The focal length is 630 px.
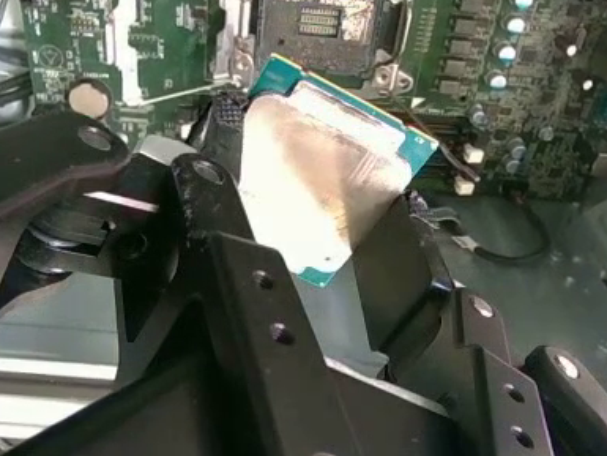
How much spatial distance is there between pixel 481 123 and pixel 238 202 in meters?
0.247

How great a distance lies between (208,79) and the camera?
0.315 meters

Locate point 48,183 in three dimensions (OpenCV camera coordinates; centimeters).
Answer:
(-3.6, -0.6, 8.7)

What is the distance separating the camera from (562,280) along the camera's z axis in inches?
12.21

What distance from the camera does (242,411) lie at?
0.232ft

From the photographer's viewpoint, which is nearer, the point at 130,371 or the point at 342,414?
the point at 342,414

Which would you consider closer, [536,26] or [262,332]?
[262,332]

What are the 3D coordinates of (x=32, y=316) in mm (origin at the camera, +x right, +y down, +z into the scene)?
(-108, 35, 243)

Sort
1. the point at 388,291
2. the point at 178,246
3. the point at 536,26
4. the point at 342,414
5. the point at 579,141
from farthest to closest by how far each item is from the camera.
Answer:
the point at 579,141
the point at 536,26
the point at 388,291
the point at 178,246
the point at 342,414

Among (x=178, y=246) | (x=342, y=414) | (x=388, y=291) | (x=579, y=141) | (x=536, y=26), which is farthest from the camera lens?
(x=579, y=141)

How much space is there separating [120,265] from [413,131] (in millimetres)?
72

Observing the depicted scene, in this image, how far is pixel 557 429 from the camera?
0.106 metres

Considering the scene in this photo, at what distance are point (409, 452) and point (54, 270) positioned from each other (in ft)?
0.208

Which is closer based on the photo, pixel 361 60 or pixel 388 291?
pixel 388 291

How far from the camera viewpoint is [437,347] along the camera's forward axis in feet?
0.368

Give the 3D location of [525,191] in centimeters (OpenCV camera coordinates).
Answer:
(12.5, -2.1, 35.9)

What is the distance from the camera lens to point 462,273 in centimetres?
31.3

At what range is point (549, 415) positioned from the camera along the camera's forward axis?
107 millimetres

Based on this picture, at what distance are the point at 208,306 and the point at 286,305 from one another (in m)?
0.011

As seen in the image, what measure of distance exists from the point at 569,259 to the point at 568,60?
9.8 centimetres

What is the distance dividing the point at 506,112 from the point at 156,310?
27.4 centimetres

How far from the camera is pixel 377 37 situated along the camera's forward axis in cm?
30.0

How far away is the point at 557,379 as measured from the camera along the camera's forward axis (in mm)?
109
